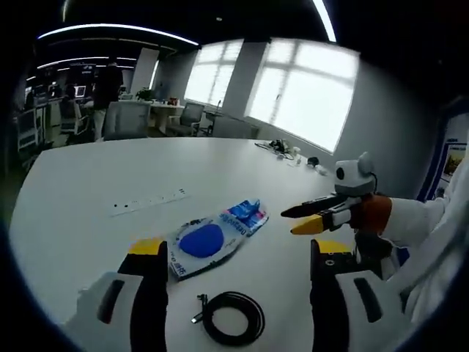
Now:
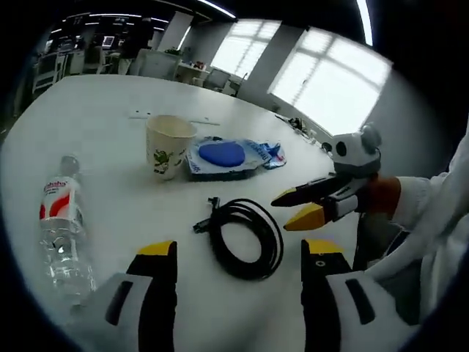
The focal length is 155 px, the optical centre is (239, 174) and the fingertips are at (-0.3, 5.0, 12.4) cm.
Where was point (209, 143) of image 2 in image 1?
[188, 232]
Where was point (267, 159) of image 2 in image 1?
[246, 233]
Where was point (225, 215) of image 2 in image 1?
[214, 305]
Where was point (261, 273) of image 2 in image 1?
[248, 341]
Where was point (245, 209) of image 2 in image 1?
[230, 298]
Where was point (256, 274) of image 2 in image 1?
[245, 342]
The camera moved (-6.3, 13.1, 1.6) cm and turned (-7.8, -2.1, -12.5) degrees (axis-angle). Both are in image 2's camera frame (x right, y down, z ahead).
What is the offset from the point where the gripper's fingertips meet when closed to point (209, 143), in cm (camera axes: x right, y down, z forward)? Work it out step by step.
Same point in image 1: (188, 232)
Lens distortion: too large to triangulate
Depth by eye: about 33.3 cm
Right of the camera: about -6.6 cm
Down from the camera: about -6.9 cm
Offset = (right, down, depth) - fingertips = (-6.6, -6.9, 33.3) - (-0.3, 5.0, 12.4) = (-6.3, -11.9, 20.9) cm
Between the fingers? no
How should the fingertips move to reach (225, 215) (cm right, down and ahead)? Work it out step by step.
Same point in image 1: (214, 305)
Lens distortion: too large to triangulate
Depth by eye: about 20.7 cm
Right of the camera: about -1.9 cm
Down from the camera: about 5.7 cm
Offset = (right, down, depth) - fingertips = (-1.9, 5.7, 20.7) - (-0.3, 5.0, 12.4) = (-1.6, 0.7, 8.3) cm
Between the fingers? no
